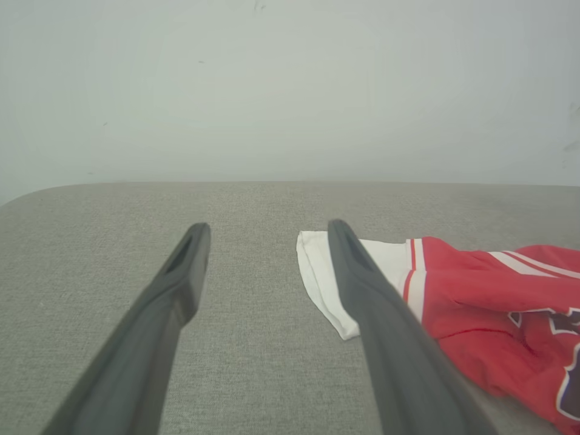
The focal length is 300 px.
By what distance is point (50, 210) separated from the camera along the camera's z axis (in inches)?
15.36

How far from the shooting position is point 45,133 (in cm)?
57.6

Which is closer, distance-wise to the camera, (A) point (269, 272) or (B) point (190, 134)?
(A) point (269, 272)

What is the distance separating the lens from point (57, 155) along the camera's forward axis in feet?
1.979

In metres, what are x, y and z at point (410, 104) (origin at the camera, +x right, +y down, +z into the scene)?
(0.249, -0.236, 0.609)

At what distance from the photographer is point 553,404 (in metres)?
0.179

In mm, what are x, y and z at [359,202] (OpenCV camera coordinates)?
(98, -21, 425)

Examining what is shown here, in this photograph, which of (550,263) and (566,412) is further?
(550,263)

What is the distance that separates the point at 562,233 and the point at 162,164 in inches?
27.39

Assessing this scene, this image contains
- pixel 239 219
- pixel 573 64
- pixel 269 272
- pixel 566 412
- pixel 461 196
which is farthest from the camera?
pixel 573 64

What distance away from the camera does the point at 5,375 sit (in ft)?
0.674

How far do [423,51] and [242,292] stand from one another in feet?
1.852

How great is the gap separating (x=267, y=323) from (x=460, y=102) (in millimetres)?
623

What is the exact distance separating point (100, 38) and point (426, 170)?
2.357 feet

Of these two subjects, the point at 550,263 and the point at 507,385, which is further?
the point at 550,263

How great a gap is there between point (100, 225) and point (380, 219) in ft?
1.156

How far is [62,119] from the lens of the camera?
0.564 m

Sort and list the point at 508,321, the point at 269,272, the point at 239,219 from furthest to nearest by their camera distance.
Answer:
the point at 239,219 > the point at 269,272 > the point at 508,321

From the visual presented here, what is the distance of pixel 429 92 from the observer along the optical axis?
600 mm

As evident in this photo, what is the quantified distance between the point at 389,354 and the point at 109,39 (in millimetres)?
651

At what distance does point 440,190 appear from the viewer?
1.568 ft

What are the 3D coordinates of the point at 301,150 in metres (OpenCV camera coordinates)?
(0.023, -0.145, 0.641)

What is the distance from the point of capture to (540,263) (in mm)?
253
